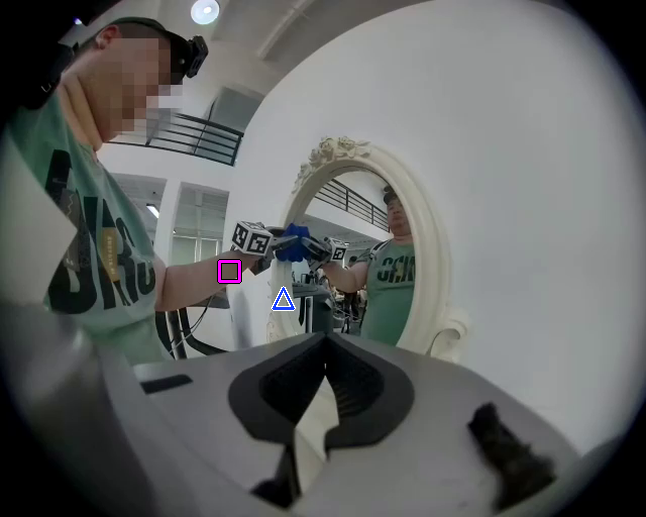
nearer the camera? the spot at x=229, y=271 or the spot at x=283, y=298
the spot at x=229, y=271

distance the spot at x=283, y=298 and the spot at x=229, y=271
23.5 cm

